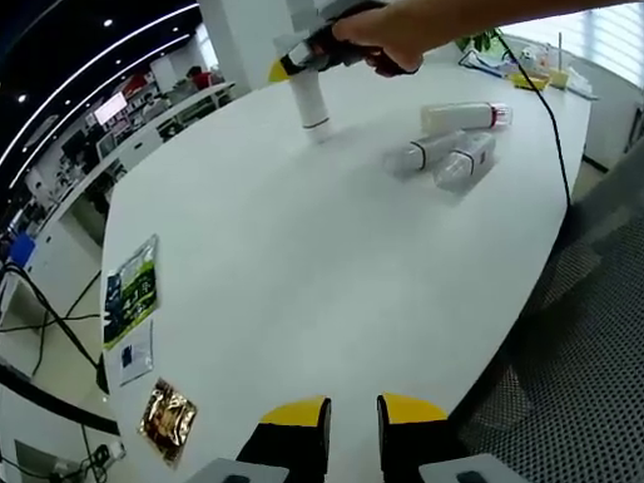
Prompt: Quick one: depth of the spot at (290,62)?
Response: The spot at (290,62) lies at roughly 27.8 centimeters from the camera.

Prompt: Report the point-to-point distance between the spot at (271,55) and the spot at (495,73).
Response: As the crow flies, the spot at (271,55) to the spot at (495,73) is 240.4 centimeters.

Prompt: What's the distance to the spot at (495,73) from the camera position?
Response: The camera is separated from the spot at (495,73) by 61.9 centimeters.

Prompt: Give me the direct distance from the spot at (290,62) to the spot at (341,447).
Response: The segment joining the spot at (290,62) and the spot at (341,447) has a length of 38.7 centimeters.

